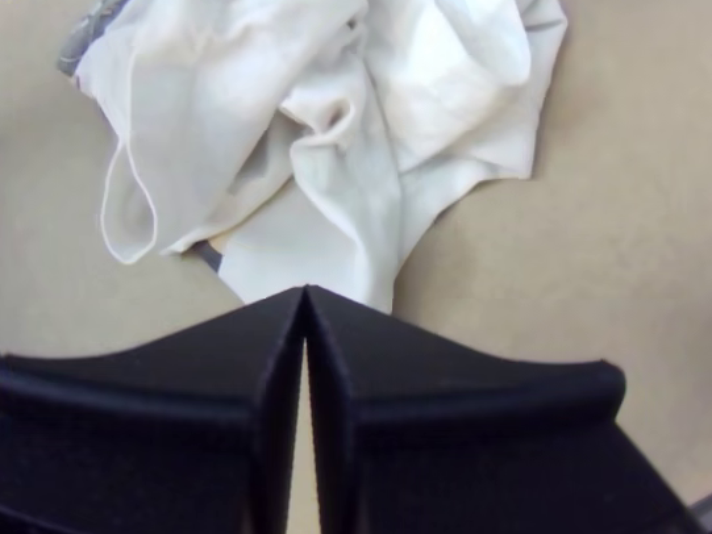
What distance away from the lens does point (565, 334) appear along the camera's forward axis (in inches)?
8.20

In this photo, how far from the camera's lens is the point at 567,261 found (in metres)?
0.21

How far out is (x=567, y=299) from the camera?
208 millimetres

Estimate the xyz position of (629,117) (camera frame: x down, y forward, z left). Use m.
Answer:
(-0.069, 0.195, -0.145)

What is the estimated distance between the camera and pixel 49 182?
0.34m

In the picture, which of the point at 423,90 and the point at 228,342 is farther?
the point at 423,90

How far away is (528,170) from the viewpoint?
8.34 inches

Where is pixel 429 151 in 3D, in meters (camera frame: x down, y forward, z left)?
(-0.053, 0.207, -0.035)

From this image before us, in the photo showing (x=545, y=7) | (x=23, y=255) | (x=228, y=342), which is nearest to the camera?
(x=228, y=342)

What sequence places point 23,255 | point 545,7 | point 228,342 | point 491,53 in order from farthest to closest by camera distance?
point 23,255
point 545,7
point 491,53
point 228,342

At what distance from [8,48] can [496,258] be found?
1.988ft

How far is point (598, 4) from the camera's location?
19.7cm

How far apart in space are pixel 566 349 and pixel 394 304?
3.68 inches

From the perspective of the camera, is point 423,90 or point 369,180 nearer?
point 423,90

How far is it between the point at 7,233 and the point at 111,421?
0.47m

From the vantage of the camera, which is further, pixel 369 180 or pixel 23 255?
pixel 23 255

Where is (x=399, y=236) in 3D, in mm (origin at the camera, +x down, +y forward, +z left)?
(-15, 228, -22)

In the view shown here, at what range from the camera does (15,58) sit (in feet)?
1.28

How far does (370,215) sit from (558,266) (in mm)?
98

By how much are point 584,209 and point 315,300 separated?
16.9cm

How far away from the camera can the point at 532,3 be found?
0.20 metres

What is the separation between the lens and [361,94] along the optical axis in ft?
0.60

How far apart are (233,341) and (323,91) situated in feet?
0.46
